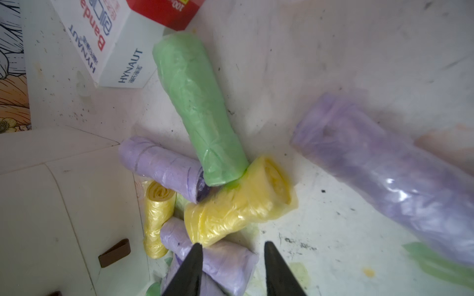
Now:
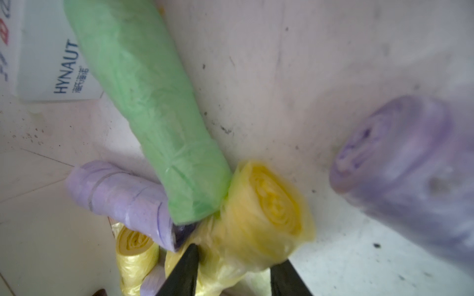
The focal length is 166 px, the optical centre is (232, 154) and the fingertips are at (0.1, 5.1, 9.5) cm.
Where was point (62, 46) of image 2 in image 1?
[132, 52]
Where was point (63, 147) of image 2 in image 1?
[104, 124]
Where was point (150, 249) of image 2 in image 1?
[170, 201]
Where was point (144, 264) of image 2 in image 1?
[165, 211]
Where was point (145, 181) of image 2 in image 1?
[175, 153]
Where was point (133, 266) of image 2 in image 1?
[158, 211]
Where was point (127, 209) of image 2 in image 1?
[165, 170]
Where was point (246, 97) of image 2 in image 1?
[245, 90]
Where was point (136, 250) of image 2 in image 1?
[160, 199]
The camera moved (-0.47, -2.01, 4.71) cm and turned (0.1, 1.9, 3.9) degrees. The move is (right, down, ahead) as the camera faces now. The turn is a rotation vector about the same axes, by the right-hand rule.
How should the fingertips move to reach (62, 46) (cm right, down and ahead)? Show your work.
In image 1: (132, 52)
Lens distortion: small
Corrected for the turn = (132, 52) rotated by (-0.1, -1.9, -3.9) degrees = (118, 58)
Shift in x = 118 - 62 = 56 px
Pixels from centre = 118 - 232 = -114 px
Depth = (focal length * move right - pixels from centre * move ahead) / shift = (166 * (-0.47) - (-114) * 4.71) / 56 = (-78.02 - (-536.94)) / 56 = 458.92 / 56 = 8.2 cm
Right of the camera: about -8.4 cm
Down from the camera: about -5.0 cm
From the fingertips = (right, down, depth) - fingertips = (-8.4, -5.0, 8.2) - (0.1, 5.1, 9.5) = (-8.5, -10.1, -1.3) cm
Is that point where the fingertips would close? no
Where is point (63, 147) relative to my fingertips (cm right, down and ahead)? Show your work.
In image 1: (104, 124)
Lens distortion: small
Corrected for the turn = (104, 124) rotated by (-0.1, -1.9, -3.9) degrees = (93, 133)
Shift in x = 93 - 63 = 30 px
Pixels from centre = 93 - 232 = -139 px
Depth = (focal length * move right - pixels from centre * move ahead) / shift = (166 * (-0.47) - (-139) * 4.71) / 30 = (-78.02 - (-654.69)) / 30 = 576.67 / 30 = 19.2 cm
Right of the camera = (x - centre x) * depth / focal length = (63 - 232) * 19.2 / 166 = -19.5 cm
Down from the camera = (y - centre y) * depth / focal length = (147 - 154) * 19.2 / 166 = -0.8 cm
From the fingertips = (right, down, depth) - fingertips = (-19.5, -0.8, 19.2) - (0.1, 5.1, 9.5) = (-19.6, -5.9, 9.7) cm
Is that point where the fingertips would close? no
